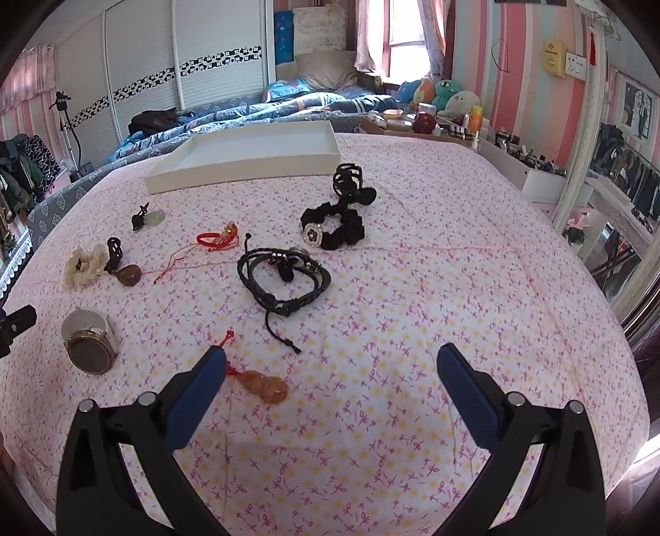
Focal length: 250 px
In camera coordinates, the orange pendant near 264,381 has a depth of 144mm.
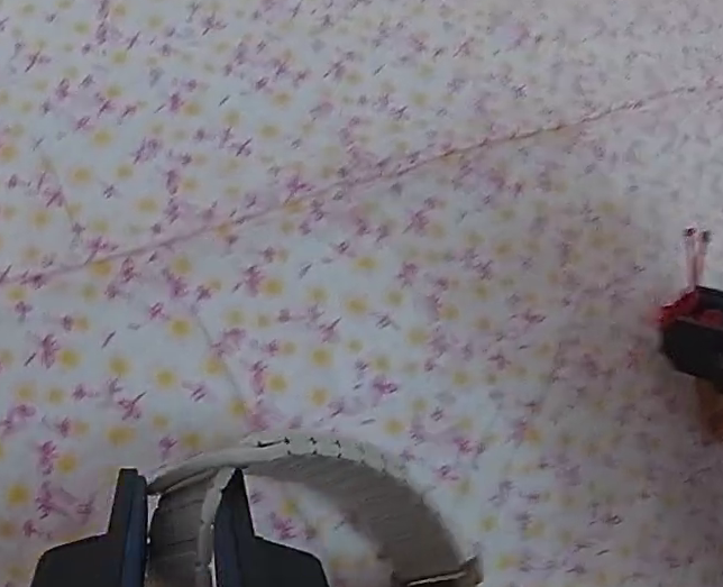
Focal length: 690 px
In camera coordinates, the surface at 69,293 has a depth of 157mm.
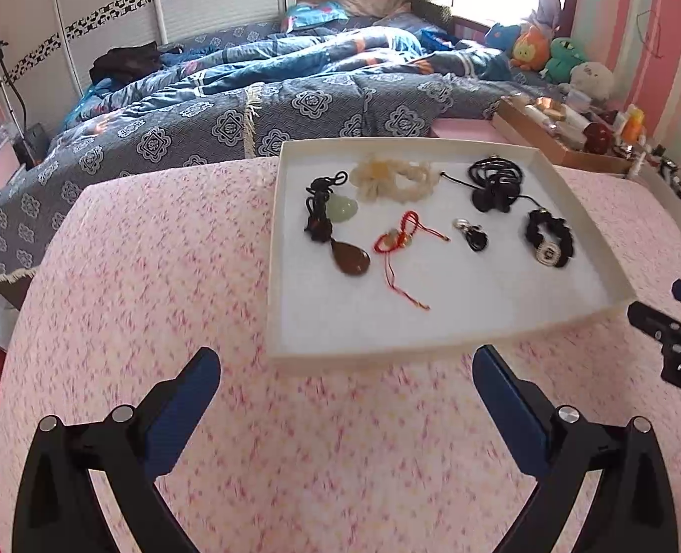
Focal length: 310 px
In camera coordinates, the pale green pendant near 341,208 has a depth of 280mm.
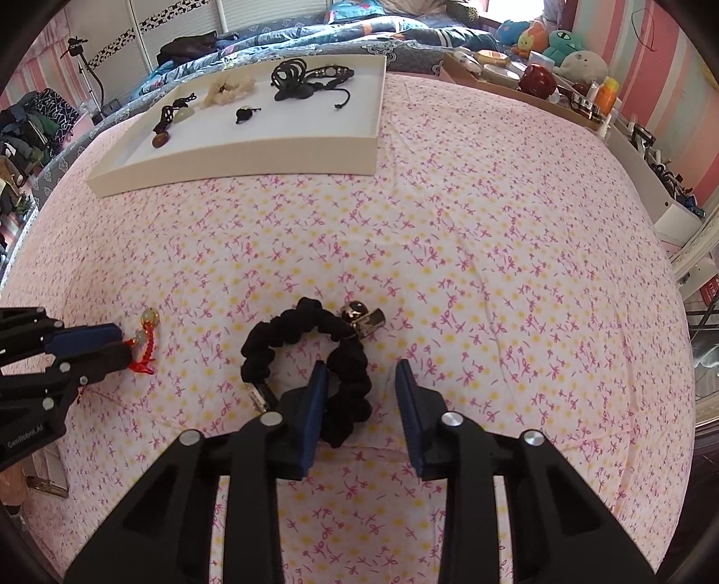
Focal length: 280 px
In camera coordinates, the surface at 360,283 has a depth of 150mm.
